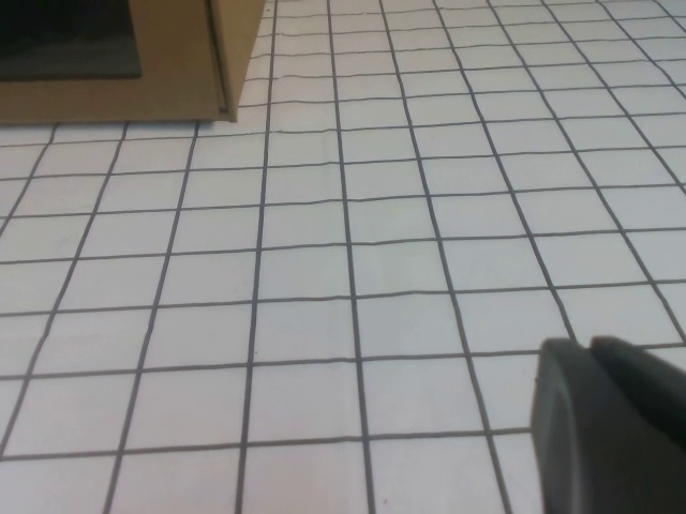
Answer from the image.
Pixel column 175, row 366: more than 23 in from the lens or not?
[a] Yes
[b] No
b
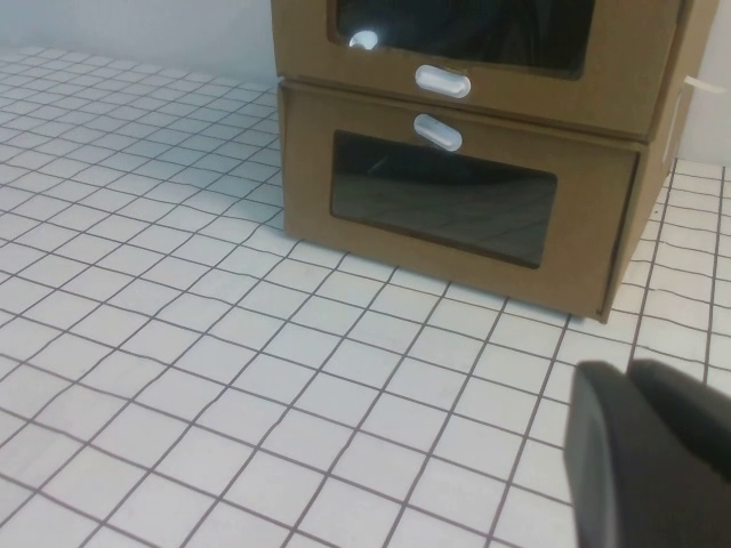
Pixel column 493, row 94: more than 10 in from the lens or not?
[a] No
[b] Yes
b
